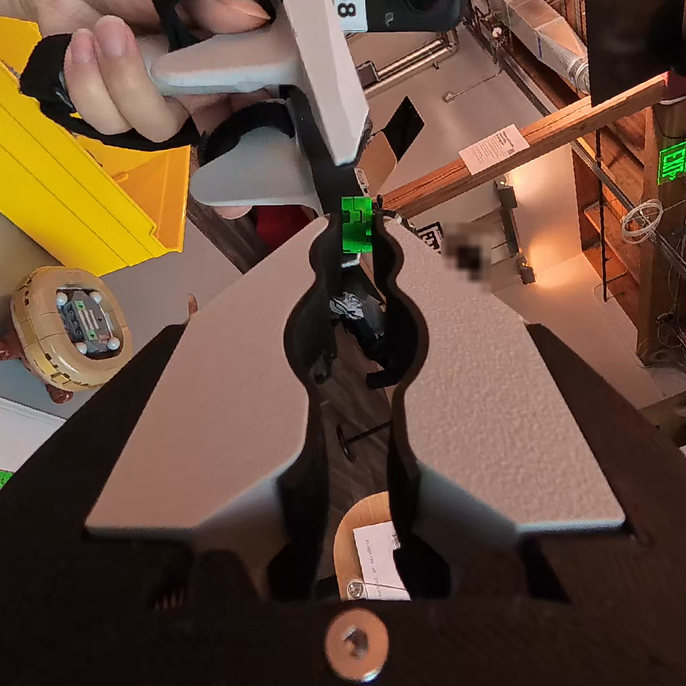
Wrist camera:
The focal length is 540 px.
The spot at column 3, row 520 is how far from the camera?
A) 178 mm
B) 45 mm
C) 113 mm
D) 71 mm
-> D)
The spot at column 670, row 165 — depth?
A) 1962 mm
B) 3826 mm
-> B)
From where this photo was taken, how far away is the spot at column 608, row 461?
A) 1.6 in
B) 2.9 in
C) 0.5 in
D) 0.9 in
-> B)
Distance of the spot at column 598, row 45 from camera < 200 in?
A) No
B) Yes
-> B)
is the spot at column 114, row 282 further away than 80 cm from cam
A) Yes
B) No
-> B)
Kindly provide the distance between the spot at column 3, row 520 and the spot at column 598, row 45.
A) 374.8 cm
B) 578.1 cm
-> A)
